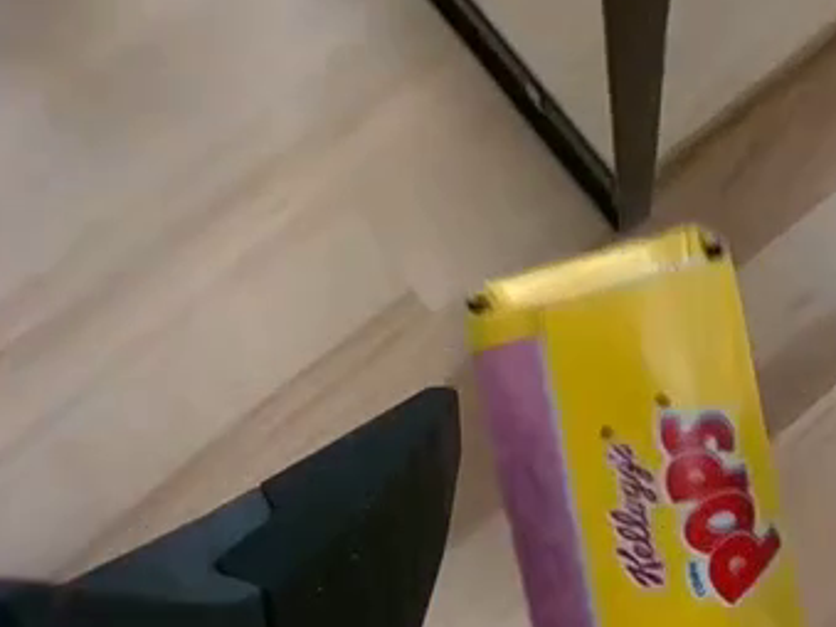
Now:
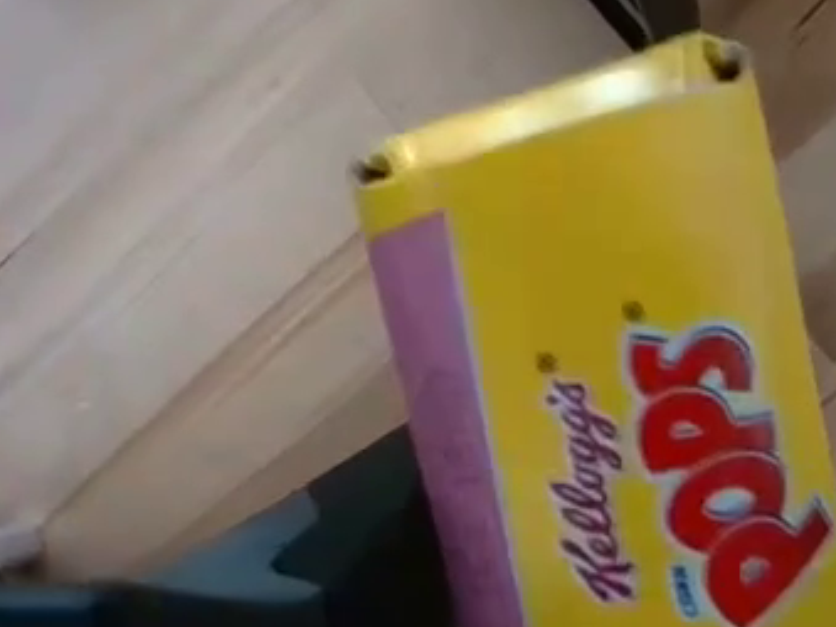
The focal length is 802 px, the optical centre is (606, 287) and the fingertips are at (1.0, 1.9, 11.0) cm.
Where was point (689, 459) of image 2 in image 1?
[698, 494]
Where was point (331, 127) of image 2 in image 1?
[325, 248]
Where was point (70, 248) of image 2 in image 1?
[65, 345]
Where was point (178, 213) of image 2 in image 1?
[176, 317]
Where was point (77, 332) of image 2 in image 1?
[63, 421]
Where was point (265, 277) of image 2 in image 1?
[258, 376]
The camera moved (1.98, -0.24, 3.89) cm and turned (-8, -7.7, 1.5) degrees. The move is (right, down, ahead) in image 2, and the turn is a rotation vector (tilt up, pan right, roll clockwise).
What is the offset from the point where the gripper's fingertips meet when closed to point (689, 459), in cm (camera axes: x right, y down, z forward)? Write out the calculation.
In image 1: (698, 494)
Lens distortion: small
Without the rotation = (698, 494) rotated by (8, 7.7, -1.5) degrees = (810, 378)
Parallax in x = 810 - 689 = 121 px
Pixels from centre = 810 - 606 = 204 px
Depth = (focal length * move right - pixels from centre * move ahead) / parallax = (802 * 1.98 - 204 * 3.89) / 121 = (1587.96 - 793.56) / 121 = 794.4 / 121 = 6.6 cm
Right of the camera = (x - centre x) * depth / focal length = (689 - 606) * 6.6 / 802 = 0.7 cm
Down from the camera = (y - centre y) * depth / focal length = (459 - 287) * 6.6 / 802 = 1.4 cm
From the fingertips = (right, down, depth) - fingertips = (0.7, 1.4, 6.6) - (1.0, 1.9, 11.0) = (-0.3, -0.5, -4.4) cm
If I closed now, would that point be between the fingertips? no
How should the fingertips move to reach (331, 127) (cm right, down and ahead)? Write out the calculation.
In image 1: (325, 248)
Lens distortion: small
Without the rotation = (325, 248) rotated by (8, 7.7, -1.5) degrees = (436, 144)
Parallax in x = 436 - 331 = 105 px
Pixels from centre = 436 - 606 = -170 px
Depth = (focal length * move right - pixels from centre * move ahead) / parallax = (802 * 1.98 - (-170) * 3.89) / 105 = (1587.96 - (-661.3)) / 105 = 2249.26 / 105 = 21.4 cm
Right of the camera = (x - centre x) * depth / focal length = (331 - 606) * 21.4 / 802 = -7.3 cm
Down from the camera = (y - centre y) * depth / focal length = (127 - 287) * 21.4 / 802 = -4.3 cm
From the fingertips = (right, down, depth) - fingertips = (-7.3, -4.3, 21.4) - (1.0, 1.9, 11.0) = (-8.3, -6.2, 10.4) cm
If I closed now, would that point be between the fingertips? no
